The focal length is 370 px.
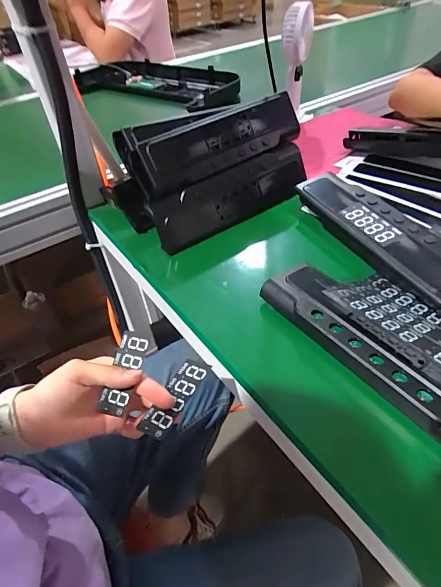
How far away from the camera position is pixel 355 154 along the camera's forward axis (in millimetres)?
608

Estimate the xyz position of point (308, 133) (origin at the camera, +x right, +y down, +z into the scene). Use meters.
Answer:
(0.169, -0.308, 0.705)

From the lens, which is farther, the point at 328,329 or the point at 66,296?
the point at 66,296

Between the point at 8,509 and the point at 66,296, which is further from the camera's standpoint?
the point at 66,296

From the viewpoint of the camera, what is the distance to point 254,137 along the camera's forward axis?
508mm

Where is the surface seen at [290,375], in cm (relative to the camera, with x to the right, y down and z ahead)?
(6.4, 7.5, 33.6)

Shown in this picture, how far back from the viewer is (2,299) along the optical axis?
107.8 centimetres

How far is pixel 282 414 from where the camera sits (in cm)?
30.7

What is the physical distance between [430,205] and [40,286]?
1.20 meters

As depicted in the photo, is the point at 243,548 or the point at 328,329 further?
the point at 243,548

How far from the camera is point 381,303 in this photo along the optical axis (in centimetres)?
36.3

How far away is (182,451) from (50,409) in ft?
1.03

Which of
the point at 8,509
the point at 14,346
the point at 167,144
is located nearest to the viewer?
the point at 8,509

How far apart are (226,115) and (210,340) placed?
0.31 m

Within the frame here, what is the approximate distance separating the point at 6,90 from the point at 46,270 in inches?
29.01

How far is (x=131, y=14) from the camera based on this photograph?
118.2 cm

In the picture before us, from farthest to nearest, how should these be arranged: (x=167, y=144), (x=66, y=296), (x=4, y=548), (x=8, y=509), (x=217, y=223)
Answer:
(x=66, y=296)
(x=217, y=223)
(x=167, y=144)
(x=8, y=509)
(x=4, y=548)

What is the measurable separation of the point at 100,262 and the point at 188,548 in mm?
460

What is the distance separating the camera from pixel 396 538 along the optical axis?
9.59 inches

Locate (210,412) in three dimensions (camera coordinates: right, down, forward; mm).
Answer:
(-16, 187, 573)

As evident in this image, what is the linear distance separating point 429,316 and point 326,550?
340 millimetres

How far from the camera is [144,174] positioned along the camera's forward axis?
45.0 centimetres

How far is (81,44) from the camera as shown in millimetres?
1287
